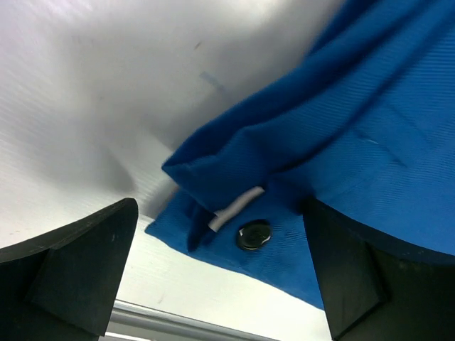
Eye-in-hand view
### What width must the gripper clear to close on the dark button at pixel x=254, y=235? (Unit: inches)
0.7

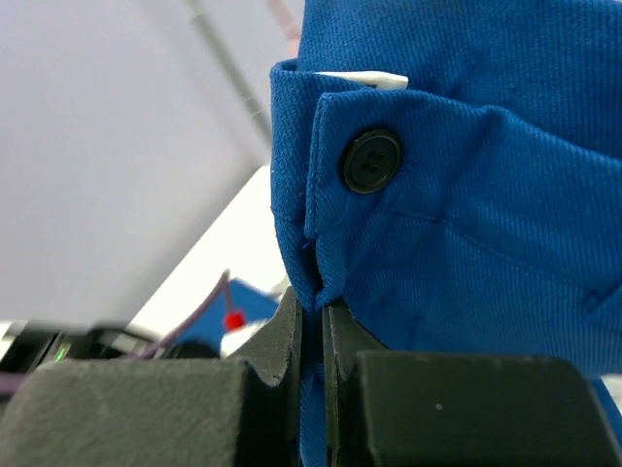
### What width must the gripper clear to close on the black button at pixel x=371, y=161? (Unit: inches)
0.8

